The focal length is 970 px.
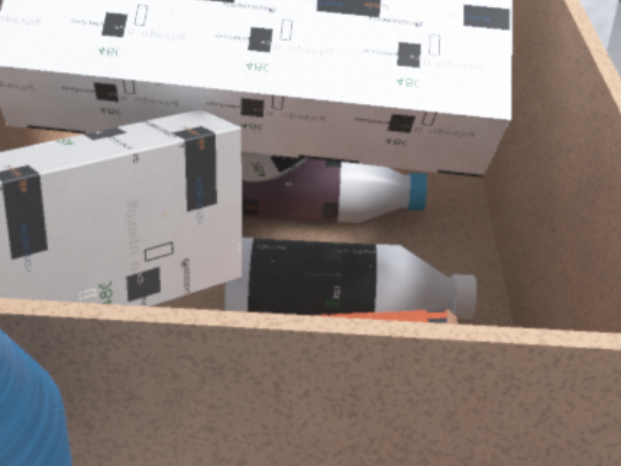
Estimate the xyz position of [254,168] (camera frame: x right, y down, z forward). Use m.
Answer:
(-0.042, -0.047, 0.713)

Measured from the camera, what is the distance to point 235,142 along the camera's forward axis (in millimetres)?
511

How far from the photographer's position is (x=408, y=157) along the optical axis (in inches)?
22.23

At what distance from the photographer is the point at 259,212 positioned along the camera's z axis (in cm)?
77.1

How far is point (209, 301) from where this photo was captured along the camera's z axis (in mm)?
699

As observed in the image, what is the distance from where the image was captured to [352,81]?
52.8 centimetres

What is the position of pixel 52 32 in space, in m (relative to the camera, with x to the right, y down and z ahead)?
(-0.142, -0.111, 0.527)

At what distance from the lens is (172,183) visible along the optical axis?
0.49 metres

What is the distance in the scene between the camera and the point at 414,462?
371 mm

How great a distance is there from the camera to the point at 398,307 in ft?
2.07
